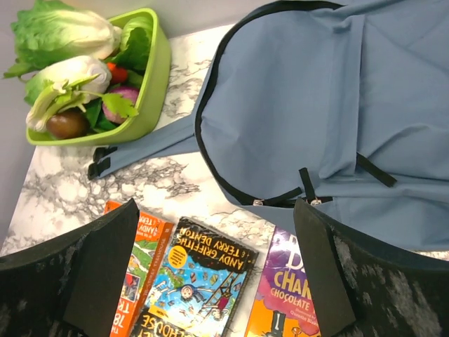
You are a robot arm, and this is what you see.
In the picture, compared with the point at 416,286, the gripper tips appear higher.
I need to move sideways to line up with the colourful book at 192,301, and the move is 41 mm to the left.
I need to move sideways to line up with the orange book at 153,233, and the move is 111 mm to the left.
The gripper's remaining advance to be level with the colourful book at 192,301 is 27 mm.
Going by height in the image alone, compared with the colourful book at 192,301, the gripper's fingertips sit higher.
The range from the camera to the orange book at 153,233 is 445 mm.
